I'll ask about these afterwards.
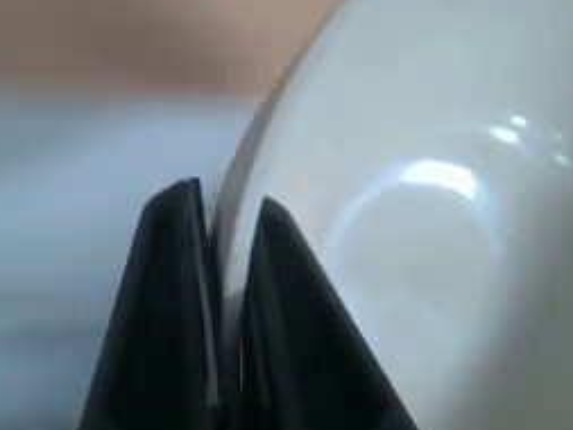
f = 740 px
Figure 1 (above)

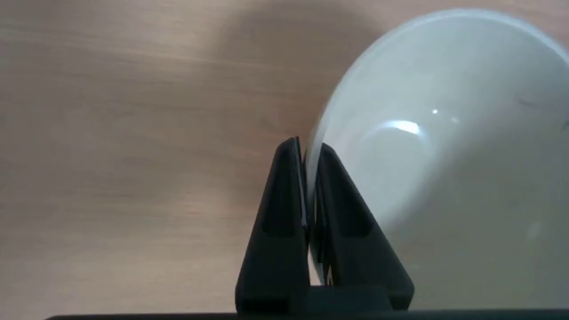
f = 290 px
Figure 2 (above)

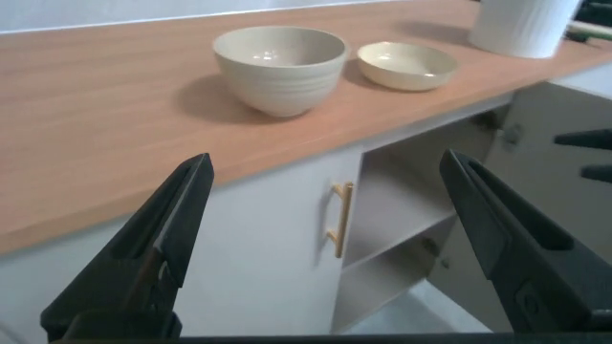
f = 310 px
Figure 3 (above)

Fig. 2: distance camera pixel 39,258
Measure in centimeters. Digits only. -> 13.1
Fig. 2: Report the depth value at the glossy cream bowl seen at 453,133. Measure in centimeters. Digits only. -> 17.4
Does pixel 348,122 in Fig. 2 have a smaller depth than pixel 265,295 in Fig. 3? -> Yes.
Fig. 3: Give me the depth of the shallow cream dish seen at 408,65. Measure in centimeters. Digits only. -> 51.0
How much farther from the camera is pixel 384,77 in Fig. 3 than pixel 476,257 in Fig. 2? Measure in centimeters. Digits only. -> 26.4
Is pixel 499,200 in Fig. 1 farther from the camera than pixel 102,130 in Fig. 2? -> Yes.
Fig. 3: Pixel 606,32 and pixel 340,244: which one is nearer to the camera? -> pixel 340,244
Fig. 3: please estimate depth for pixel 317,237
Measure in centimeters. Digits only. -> 43.8
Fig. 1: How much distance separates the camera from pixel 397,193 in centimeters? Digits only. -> 17.3
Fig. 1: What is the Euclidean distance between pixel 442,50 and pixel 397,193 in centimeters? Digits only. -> 3.4
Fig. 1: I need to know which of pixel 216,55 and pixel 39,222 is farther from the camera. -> pixel 39,222
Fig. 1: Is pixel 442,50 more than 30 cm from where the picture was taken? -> No.
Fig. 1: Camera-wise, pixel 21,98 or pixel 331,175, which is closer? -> pixel 331,175
